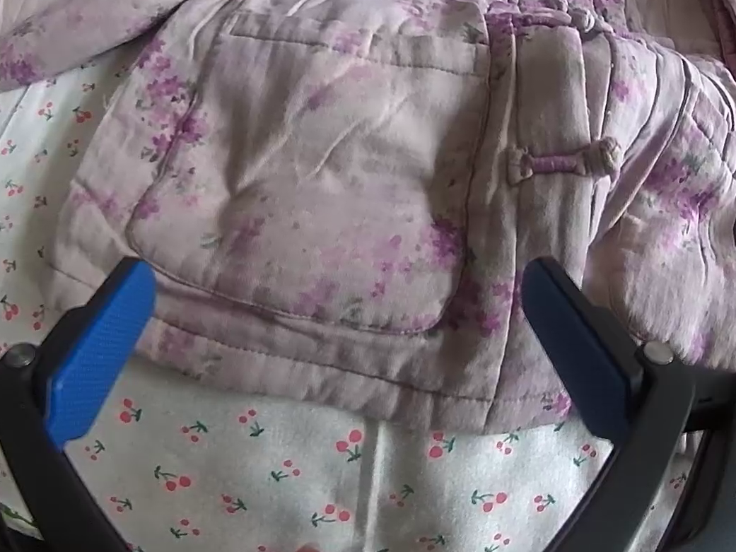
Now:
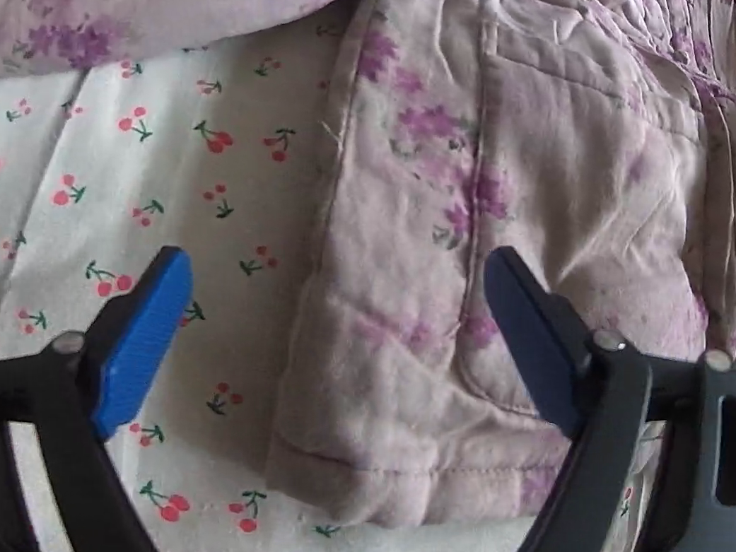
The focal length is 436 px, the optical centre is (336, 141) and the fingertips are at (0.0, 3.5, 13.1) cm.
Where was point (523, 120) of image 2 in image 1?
[224, 76]
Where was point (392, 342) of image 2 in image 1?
[90, 204]
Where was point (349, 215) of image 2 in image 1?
[96, 141]
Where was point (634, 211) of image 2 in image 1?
[310, 135]
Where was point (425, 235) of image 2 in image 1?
[136, 152]
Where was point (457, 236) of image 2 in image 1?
[157, 153]
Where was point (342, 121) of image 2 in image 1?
[115, 93]
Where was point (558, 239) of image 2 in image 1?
[236, 159]
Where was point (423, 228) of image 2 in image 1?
[136, 149]
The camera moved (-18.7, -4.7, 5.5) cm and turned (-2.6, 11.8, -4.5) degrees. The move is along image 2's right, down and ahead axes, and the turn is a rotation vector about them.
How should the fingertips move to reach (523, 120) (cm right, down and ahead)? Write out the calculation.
Match in image 1: (224, 76)
Lens distortion: small
With the camera's turn undone = (224, 76) rotated by (2.6, -11.8, 4.5) degrees = (127, 37)
Disparity in x = 127 − 523 = -396 px
Pixels from centre = 127 − 336 = -209 px
Depth = (focal length × move right − pixels from centre × move ahead) / disparity = (436 × (-18.7) − (-209) × 5.5) / (-396) = (-8153.2 − (-1149.5)) / (-396) = -7003.7 / (-396) = 17.7 cm
Right of the camera ≈ 8.1 cm
Down from the camera ≈ -0.9 cm
Offset = (right, down, depth) − fingertips = (8.1, -0.9, 17.7) − (0.0, 3.5, 13.1) = (8.1, -4.4, 4.6) cm
Between the fingers? no
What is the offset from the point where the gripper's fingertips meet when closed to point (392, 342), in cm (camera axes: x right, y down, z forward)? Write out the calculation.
Match in image 1: (90, 204)
Lens distortion: too large to triangulate
Depth ≈ 11.8 cm
Right of the camera ≈ 1.7 cm
Down from the camera ≈ 5.9 cm
Offset = (right, down, depth) − fingertips = (1.7, 5.9, 11.8) − (0.0, 3.5, 13.1) = (1.7, 2.4, -1.3) cm
Between the fingers? no
